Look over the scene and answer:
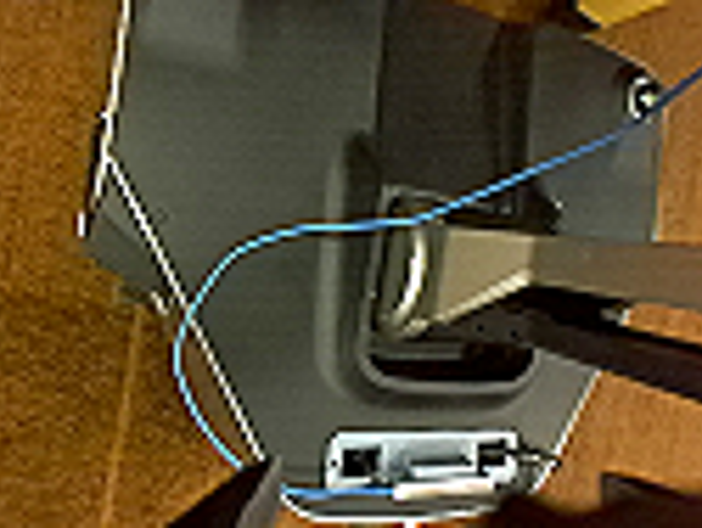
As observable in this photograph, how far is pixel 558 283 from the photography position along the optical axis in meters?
0.314

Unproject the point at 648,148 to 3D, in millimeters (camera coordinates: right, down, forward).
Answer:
(381, -148, 653)

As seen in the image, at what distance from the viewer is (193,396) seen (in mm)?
425

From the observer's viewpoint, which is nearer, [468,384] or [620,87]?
[468,384]

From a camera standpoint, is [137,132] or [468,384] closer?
[137,132]

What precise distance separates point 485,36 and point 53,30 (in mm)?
531

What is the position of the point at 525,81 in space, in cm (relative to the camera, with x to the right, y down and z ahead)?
(19.9, -20.9, 58.3)

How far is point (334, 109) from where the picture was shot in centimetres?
46.7

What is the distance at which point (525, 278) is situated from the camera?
0.335 metres

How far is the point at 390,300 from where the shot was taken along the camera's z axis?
0.424 meters

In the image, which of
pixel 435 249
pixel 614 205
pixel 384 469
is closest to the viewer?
pixel 435 249

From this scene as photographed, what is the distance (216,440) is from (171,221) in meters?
0.184

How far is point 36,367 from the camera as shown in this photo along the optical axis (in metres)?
0.656

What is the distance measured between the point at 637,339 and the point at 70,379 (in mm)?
662

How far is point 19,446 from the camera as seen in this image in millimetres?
656

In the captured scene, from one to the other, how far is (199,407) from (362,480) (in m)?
0.165

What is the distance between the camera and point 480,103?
22.37 inches

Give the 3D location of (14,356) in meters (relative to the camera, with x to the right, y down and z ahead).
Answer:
(-0.430, 0.118, 0.646)

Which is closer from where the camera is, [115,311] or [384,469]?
[384,469]

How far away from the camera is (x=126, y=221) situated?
0.415 m

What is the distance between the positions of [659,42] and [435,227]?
0.987m

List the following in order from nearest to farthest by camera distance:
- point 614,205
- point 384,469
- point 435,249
point 435,249 → point 384,469 → point 614,205

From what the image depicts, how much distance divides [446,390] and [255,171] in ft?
0.888
